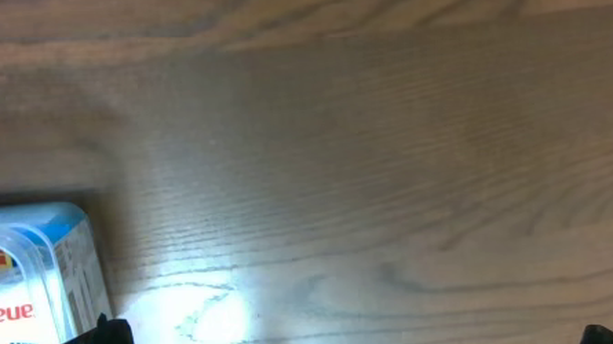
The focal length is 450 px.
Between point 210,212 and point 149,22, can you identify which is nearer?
point 149,22

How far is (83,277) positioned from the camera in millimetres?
314

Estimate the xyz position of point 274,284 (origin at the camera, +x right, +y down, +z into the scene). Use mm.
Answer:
(-25, 90, 360)

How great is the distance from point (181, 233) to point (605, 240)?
360 mm

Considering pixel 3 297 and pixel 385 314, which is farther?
pixel 385 314

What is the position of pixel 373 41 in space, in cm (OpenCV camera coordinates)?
(5.0, -9.4, 32.6)

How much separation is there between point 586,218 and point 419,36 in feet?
0.704

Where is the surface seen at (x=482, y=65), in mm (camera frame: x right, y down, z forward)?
(135, -82, 332)

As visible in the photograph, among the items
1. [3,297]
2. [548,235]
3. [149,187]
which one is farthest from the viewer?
[548,235]

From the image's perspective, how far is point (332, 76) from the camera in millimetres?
329

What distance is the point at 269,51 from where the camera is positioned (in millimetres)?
324

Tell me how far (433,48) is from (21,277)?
1.026ft

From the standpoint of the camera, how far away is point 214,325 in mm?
365

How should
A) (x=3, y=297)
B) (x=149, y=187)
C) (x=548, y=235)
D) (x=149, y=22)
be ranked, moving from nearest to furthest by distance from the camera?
(x=3, y=297) → (x=149, y=22) → (x=149, y=187) → (x=548, y=235)

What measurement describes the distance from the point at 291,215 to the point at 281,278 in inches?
2.12

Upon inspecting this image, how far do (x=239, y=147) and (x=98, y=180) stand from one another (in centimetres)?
10.3

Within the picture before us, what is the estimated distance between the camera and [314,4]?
12.57 inches

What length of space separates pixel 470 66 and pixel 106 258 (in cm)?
31.0

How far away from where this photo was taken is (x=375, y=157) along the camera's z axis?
0.343 m

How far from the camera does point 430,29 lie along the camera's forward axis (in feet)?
1.068

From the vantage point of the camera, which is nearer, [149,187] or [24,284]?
[24,284]

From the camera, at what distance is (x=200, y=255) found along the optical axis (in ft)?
1.156

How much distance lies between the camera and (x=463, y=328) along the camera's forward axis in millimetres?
378
